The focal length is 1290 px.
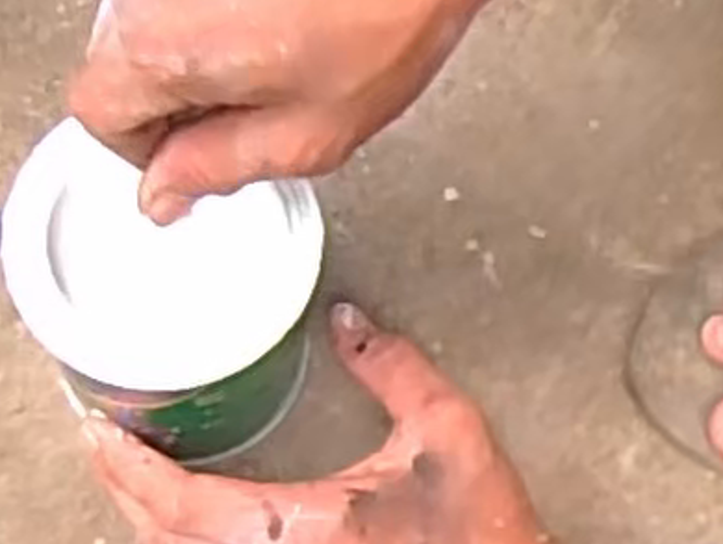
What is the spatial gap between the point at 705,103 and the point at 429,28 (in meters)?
0.279

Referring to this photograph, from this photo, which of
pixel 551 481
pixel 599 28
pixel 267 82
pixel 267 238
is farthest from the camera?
pixel 599 28

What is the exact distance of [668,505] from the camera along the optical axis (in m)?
0.515

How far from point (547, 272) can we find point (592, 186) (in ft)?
0.149

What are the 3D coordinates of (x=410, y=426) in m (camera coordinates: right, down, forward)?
(0.017, 0.053, 0.451)

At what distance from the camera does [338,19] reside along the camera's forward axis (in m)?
0.325

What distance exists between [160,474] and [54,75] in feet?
0.669

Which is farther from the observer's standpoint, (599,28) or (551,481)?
(599,28)

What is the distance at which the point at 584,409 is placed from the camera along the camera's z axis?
528 mm

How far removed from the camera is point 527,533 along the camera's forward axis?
0.444m

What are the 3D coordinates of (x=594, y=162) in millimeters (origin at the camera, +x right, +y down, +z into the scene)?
(100, -47, 566)

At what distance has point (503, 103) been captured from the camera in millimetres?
573

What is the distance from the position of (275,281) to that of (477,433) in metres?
0.092

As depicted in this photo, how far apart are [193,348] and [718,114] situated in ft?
0.955

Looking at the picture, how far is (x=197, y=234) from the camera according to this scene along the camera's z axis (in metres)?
0.409

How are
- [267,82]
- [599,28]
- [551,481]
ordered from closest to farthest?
1. [267,82]
2. [551,481]
3. [599,28]

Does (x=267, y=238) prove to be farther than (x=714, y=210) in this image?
No

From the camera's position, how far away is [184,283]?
40.4 cm

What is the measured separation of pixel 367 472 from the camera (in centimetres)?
44.6

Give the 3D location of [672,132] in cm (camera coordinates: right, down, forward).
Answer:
(13.4, -6.1, 57.3)

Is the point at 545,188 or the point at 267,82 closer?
the point at 267,82

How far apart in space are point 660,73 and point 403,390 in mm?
215

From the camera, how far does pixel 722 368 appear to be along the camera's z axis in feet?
1.717
